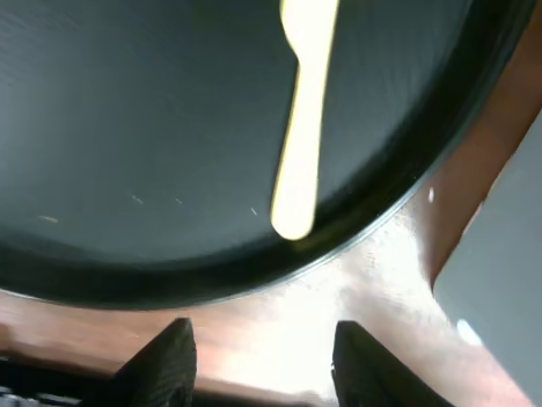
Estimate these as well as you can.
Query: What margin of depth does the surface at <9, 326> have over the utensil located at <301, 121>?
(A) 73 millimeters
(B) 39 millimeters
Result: (A)
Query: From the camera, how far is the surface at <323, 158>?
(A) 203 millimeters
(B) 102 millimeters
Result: (A)
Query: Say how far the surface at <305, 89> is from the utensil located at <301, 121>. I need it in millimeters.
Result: 16 millimeters
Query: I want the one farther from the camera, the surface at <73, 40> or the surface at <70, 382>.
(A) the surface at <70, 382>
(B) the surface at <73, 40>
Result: (A)
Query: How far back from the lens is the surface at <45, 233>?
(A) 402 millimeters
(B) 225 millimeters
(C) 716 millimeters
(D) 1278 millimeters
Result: (B)
